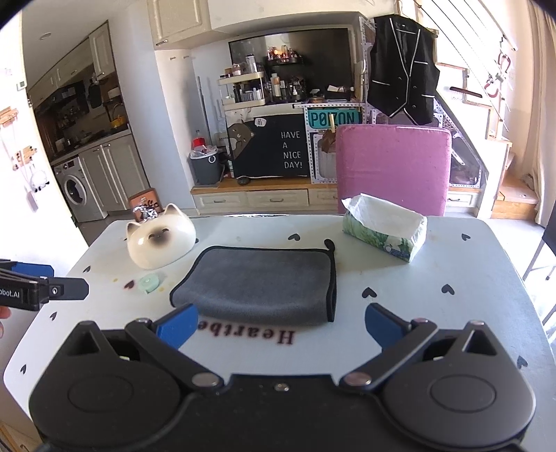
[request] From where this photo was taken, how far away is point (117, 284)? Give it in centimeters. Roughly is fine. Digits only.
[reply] 53
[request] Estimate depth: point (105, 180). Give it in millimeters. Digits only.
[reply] 2162
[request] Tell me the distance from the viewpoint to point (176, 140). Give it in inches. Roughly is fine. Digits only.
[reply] 72
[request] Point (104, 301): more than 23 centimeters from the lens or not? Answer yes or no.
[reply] yes
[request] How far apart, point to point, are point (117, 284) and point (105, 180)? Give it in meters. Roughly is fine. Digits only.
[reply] 2.29
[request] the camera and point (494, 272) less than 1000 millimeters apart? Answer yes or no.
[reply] yes
